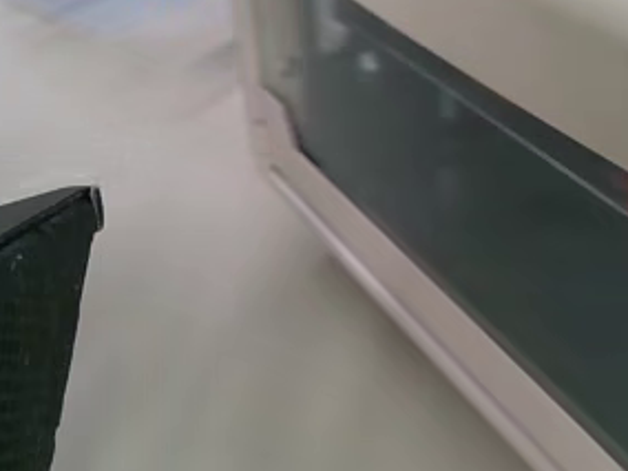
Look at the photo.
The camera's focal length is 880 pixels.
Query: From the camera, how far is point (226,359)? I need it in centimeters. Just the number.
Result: 29.7
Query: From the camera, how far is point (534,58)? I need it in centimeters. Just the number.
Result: 10.9
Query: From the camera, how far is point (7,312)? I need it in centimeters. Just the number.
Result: 7.8
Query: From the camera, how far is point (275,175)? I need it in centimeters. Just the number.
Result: 28.2
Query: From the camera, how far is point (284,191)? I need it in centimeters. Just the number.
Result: 28.0
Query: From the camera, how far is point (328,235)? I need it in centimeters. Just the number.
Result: 26.6
